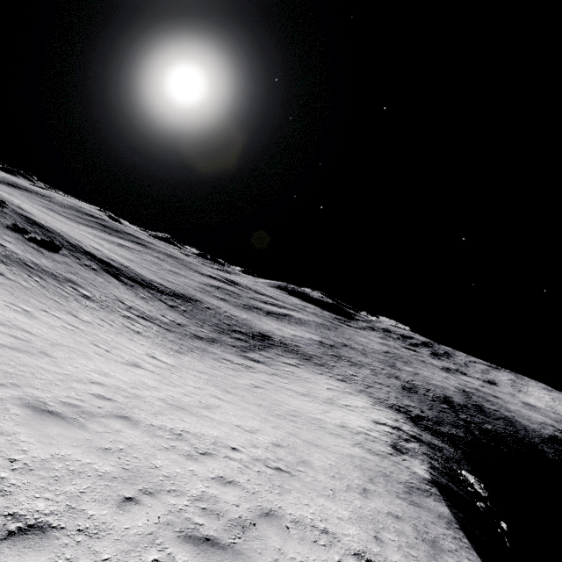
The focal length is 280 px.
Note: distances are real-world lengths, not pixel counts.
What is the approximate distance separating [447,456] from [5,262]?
121ft

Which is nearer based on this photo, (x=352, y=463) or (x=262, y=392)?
(x=352, y=463)

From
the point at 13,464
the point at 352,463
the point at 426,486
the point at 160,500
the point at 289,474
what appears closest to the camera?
the point at 13,464

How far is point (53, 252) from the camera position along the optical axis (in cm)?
2802

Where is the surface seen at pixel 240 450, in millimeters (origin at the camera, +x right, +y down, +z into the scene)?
(-1189, 4946, 8180)

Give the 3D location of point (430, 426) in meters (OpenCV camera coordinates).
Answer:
(16.91, 16.41, 31.73)

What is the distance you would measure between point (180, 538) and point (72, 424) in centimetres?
332

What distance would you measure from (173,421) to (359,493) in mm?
6191

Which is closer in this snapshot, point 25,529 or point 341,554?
point 25,529

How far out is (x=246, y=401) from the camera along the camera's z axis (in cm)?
1491

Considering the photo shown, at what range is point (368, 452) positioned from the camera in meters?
14.2

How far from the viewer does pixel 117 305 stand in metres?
25.0

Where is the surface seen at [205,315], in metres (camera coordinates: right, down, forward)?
(-10.48, 4.84, 39.22)

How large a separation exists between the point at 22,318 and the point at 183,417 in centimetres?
813

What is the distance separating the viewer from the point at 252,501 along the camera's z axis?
584 centimetres

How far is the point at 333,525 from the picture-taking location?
20.7ft

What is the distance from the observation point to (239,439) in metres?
9.08

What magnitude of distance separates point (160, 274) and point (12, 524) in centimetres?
5416

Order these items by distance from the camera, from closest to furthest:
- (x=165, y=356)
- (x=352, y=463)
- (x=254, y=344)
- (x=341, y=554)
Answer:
(x=341, y=554) < (x=352, y=463) < (x=165, y=356) < (x=254, y=344)

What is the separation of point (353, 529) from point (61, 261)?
105 ft

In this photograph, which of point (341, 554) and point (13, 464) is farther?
point (341, 554)

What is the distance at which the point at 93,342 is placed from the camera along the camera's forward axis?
42.2 ft

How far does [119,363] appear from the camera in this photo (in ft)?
39.1
